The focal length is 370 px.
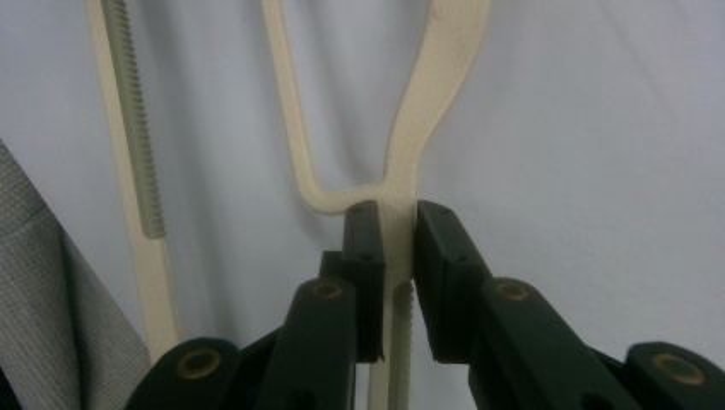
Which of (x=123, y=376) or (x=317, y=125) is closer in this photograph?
(x=317, y=125)

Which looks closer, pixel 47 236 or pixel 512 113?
pixel 512 113

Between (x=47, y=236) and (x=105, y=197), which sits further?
(x=47, y=236)

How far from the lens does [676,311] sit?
14.3cm

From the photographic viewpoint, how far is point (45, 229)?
19.0 cm

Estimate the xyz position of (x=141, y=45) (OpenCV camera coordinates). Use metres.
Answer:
(-0.081, -0.059, 0.136)

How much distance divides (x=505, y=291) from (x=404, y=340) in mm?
35

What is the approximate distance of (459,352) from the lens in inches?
2.85

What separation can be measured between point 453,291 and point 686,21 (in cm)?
15.1

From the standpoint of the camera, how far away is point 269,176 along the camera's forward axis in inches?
5.47

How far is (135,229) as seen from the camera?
9.8 cm

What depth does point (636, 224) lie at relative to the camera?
142 millimetres

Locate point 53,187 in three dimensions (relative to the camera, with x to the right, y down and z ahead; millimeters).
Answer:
(-115, -7, 138)

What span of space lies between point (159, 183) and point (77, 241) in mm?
38

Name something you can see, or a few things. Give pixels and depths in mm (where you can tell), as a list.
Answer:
- long ribbed cream bar [129, 128]: 95 mm
- hanger [436, 84]

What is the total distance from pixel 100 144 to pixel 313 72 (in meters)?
0.084

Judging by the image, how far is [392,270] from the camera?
0.092 m

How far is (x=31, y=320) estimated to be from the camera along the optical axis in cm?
18.2
